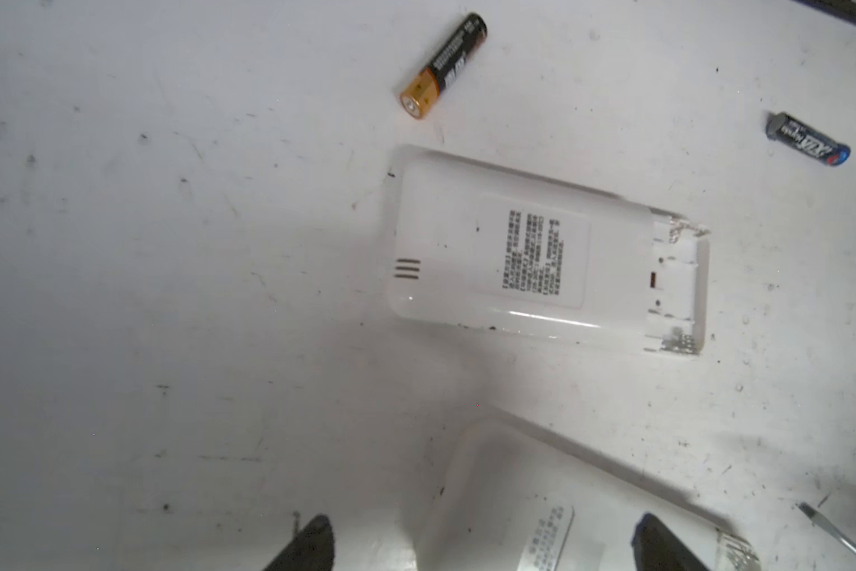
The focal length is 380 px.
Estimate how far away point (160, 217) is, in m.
0.119
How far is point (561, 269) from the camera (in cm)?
13.2
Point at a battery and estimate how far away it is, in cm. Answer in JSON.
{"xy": [444, 65], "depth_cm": 13.6}
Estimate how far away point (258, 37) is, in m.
0.130
